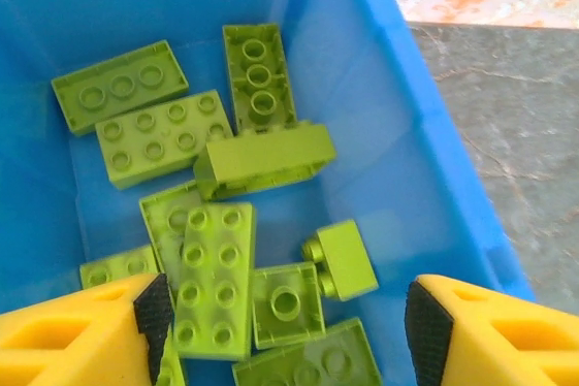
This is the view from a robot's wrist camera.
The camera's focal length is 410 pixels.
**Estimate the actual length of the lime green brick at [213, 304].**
Estimated 0.064 m.

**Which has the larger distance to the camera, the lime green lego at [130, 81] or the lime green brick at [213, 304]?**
My answer is the lime green lego.

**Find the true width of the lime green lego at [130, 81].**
It measures about 0.030 m.

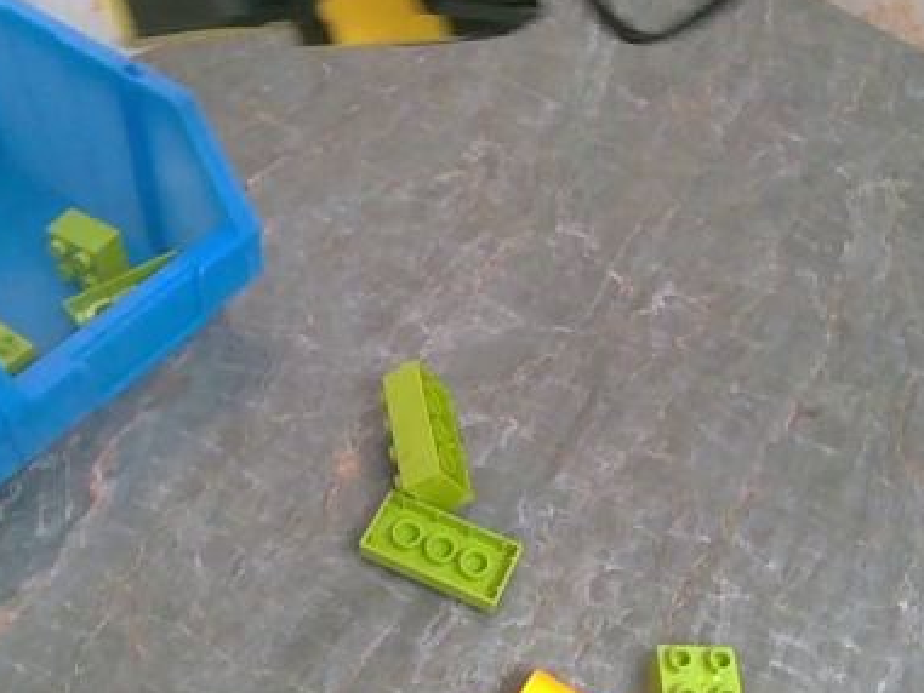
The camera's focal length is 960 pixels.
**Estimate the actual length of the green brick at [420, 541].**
Estimated 0.063 m.

